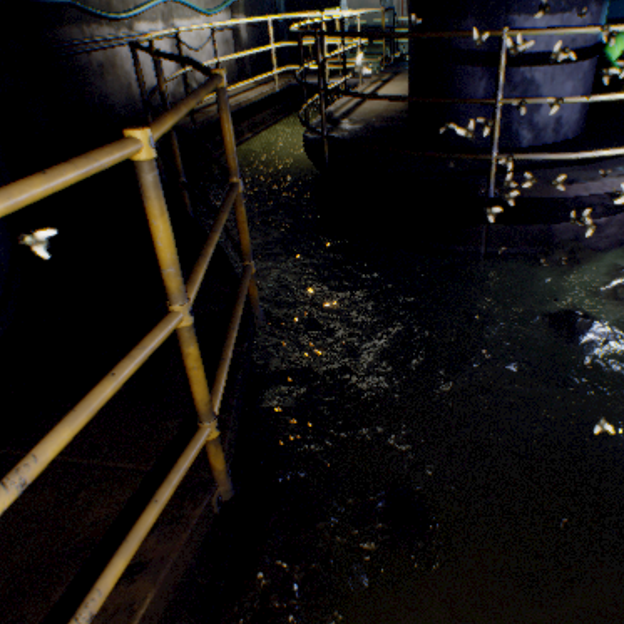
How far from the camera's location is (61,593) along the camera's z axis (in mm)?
1679

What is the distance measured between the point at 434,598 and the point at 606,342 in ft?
7.78

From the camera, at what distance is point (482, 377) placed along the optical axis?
3954 mm

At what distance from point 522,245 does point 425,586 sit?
3.62m

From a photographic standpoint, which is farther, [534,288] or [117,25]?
[117,25]

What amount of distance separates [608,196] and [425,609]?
13.1 feet

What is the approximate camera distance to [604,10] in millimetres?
5573

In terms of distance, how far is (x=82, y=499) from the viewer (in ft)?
6.55

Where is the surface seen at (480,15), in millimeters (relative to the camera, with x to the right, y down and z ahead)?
(1704, -2956, 5291)

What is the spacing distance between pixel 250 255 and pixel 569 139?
4754 millimetres

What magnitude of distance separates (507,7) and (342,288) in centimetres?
320

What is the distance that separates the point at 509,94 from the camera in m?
5.56

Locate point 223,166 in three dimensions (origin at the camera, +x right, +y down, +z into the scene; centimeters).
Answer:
(-48, -81, 304)

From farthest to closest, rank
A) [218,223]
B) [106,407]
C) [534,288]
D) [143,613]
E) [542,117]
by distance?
[542,117], [534,288], [106,407], [218,223], [143,613]

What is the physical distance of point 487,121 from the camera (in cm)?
104

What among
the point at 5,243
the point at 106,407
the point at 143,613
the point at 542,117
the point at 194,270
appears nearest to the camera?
the point at 143,613

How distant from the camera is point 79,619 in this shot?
1.31 m

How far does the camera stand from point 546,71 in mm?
5452

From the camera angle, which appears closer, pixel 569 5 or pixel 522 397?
pixel 522 397

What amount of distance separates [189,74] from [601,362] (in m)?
9.63

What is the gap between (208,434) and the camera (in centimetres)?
185

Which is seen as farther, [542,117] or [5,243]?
[542,117]

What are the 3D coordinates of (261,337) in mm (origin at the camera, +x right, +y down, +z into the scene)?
(-421, 224, 4715)
